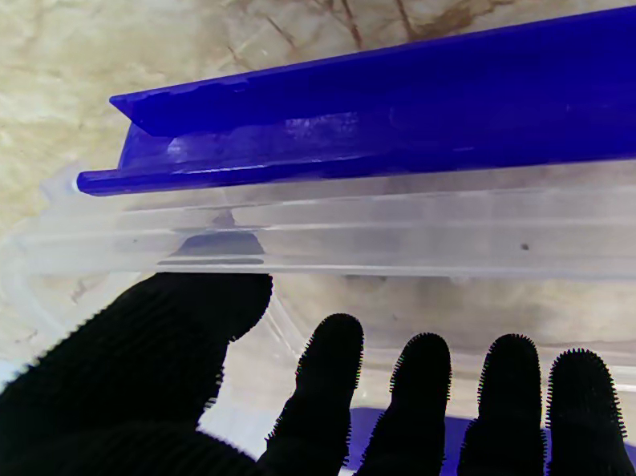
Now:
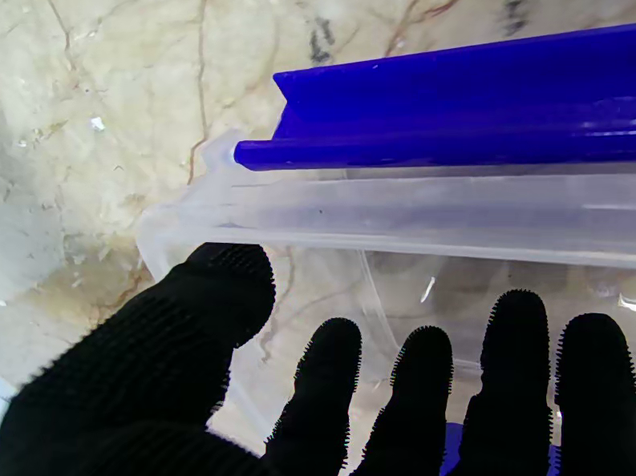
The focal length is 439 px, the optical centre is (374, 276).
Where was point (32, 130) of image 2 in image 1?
out of view
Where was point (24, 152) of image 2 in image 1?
out of view
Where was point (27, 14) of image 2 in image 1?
out of view
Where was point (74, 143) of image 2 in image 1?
out of view
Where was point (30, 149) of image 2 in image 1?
out of view
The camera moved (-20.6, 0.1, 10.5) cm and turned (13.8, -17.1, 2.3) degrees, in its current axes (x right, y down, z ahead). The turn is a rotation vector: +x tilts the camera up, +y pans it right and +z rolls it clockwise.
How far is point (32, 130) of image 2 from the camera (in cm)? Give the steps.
In image 1: out of view, so can't triangulate
Depth ~ 21.1 cm
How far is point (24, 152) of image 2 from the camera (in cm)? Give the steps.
In image 1: out of view, so can't triangulate
Depth ~ 22.8 cm
